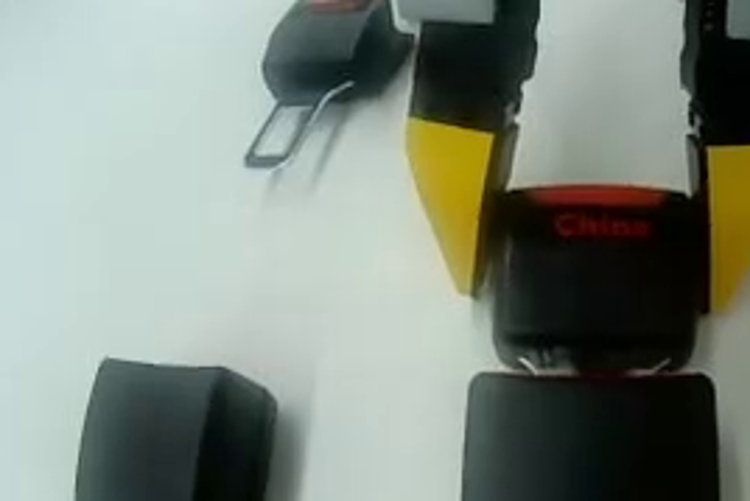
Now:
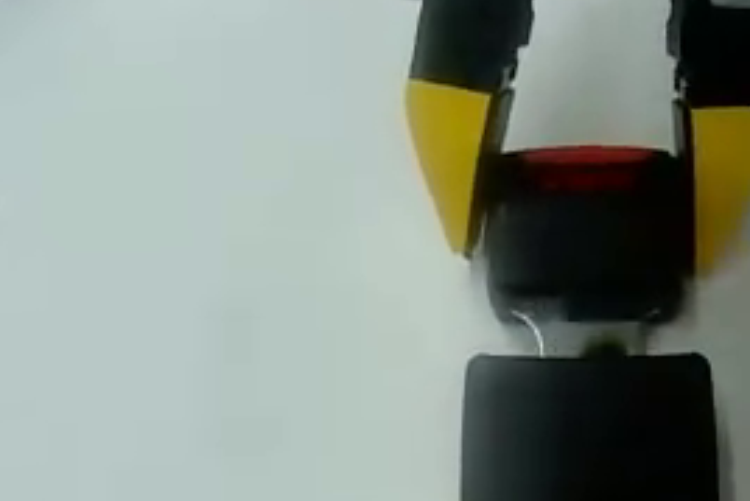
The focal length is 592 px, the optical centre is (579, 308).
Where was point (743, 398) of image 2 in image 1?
[323, 390]
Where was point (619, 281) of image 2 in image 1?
moved
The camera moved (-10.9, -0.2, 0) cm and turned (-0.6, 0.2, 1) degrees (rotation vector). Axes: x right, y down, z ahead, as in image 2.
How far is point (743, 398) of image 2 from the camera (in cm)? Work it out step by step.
In image 1: (323, 390)
Lens distortion: too large to triangulate
Depth by eye ≈ 14.5 cm
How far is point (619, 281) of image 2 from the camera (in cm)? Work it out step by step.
In image 1: it moved, so can't triangulate
Depth by eye ≈ 13.8 cm
